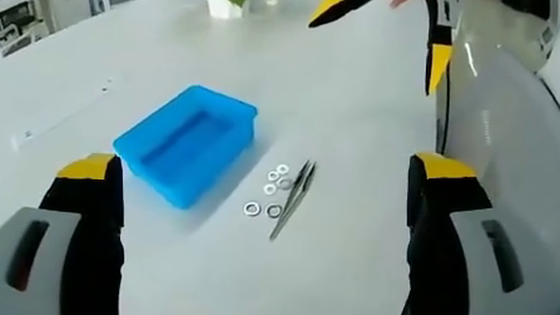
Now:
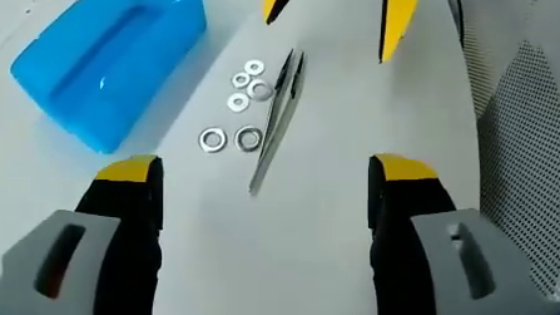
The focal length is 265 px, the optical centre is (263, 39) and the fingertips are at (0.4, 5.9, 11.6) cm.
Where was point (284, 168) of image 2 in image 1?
[297, 230]
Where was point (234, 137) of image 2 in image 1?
[265, 209]
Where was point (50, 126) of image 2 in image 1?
[138, 183]
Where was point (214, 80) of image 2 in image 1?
[256, 174]
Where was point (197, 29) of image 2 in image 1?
[247, 139]
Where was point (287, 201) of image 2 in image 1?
[298, 252]
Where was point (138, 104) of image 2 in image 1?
[206, 182]
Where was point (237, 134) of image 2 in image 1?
[267, 207]
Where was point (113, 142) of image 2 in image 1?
[189, 202]
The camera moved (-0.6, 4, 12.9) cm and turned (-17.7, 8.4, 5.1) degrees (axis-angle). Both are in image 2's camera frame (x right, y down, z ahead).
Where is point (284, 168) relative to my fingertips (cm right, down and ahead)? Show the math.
In image 1: (297, 230)
Lens distortion: too large to triangulate
Depth ≈ 15.0 cm
Right of the camera ≈ 1.3 cm
Down from the camera ≈ 7.9 cm
Offset = (right, down, depth) - fingertips = (1.3, 7.9, 15.0) - (0.4, 5.9, 11.6) = (0.9, 2.0, 3.4) cm
Between the fingers? no
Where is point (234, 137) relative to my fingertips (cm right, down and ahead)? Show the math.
In image 1: (265, 209)
Lens distortion: too large to triangulate
Depth ≈ 16.7 cm
Right of the camera ≈ -1.9 cm
Down from the camera ≈ 6.5 cm
Offset = (right, down, depth) - fingertips = (-1.9, 6.5, 16.7) - (0.4, 5.9, 11.6) = (-2.3, 0.6, 5.1) cm
Between the fingers? no
